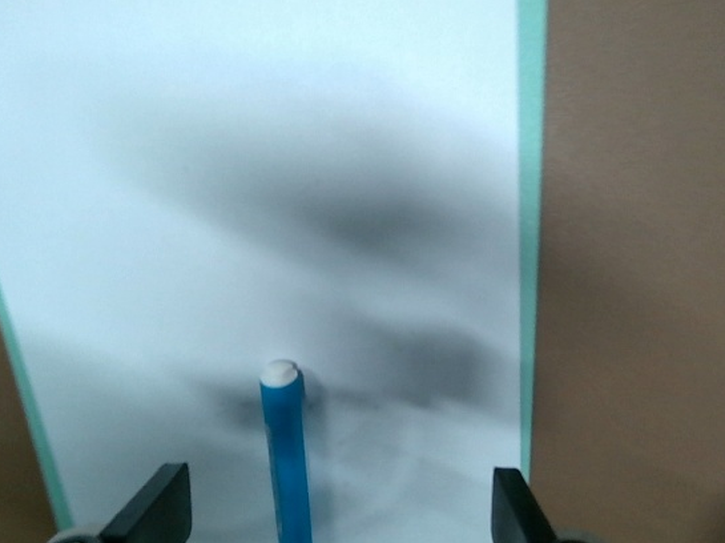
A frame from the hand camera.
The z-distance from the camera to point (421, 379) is 8.4 inches.
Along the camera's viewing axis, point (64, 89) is 7.6 inches out.
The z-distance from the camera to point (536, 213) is 7.6 inches.
